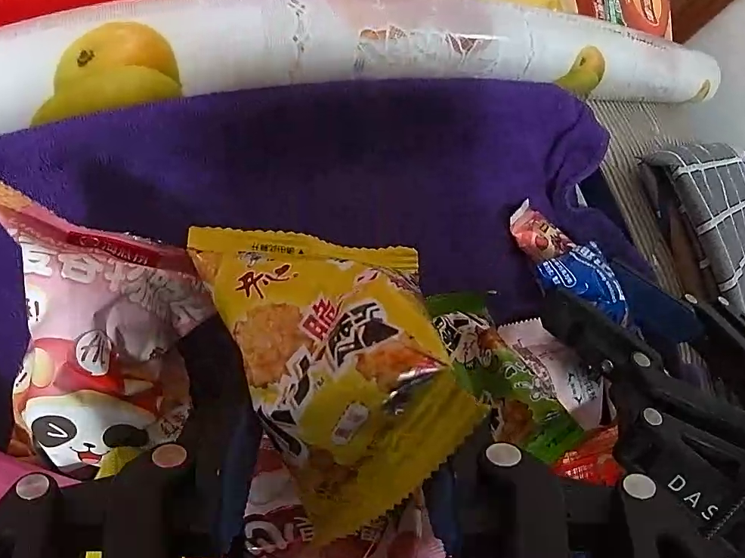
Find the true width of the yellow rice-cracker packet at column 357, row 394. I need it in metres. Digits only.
0.041
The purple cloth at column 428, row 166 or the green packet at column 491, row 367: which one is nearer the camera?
green packet
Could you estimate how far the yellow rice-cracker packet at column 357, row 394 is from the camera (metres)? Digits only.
0.082
